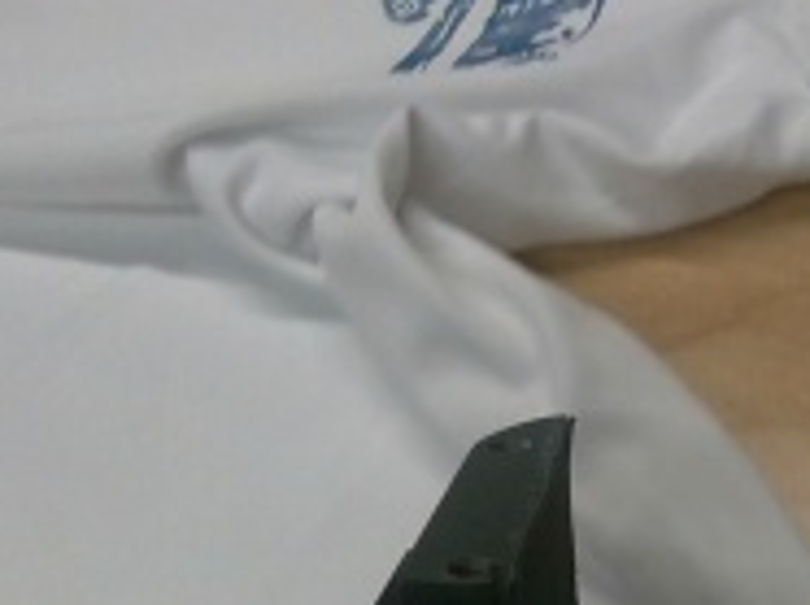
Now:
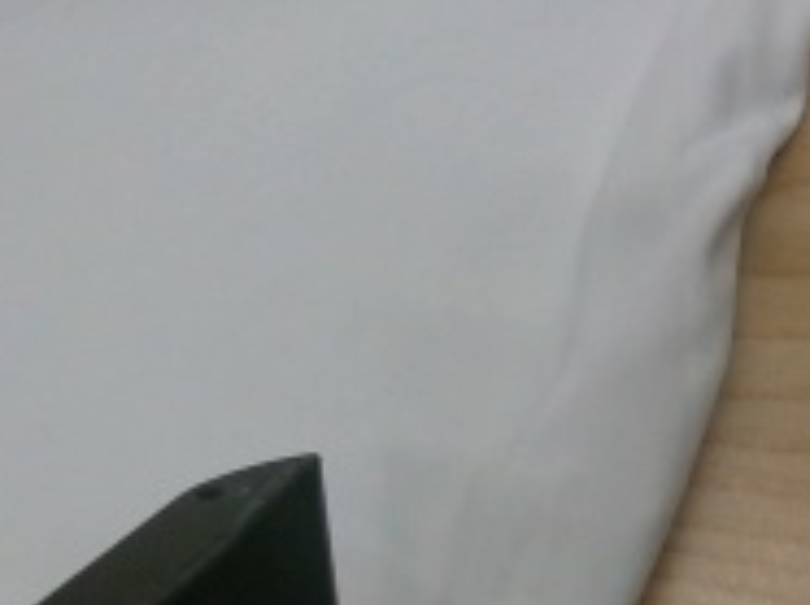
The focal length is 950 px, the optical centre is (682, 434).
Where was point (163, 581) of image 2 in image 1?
on the gripper
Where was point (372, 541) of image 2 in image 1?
out of view
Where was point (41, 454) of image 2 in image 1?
out of view
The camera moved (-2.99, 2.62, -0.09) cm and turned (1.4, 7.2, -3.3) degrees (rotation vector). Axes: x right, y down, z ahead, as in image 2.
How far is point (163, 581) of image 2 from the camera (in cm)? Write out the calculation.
In image 1: it moves with the camera, so can't triangulate
Depth by eye ~ 6.5 cm
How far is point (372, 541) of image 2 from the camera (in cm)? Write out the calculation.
In image 1: out of view, so can't triangulate
Depth by eye ~ 12.3 cm
